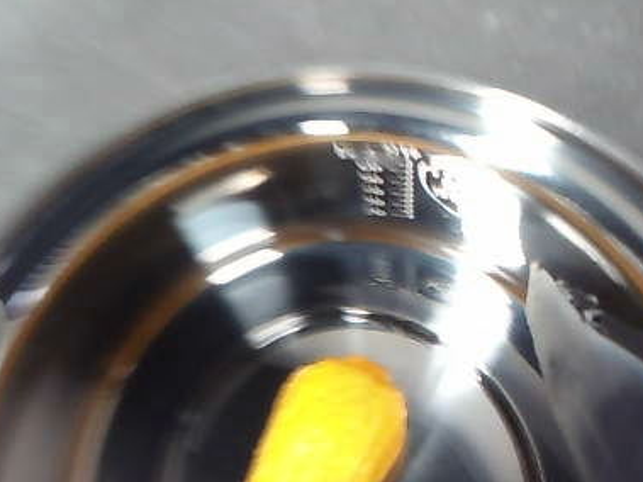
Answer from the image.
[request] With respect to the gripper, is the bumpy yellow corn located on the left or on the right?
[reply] right
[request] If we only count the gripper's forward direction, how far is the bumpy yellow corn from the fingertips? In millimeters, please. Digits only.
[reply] 72
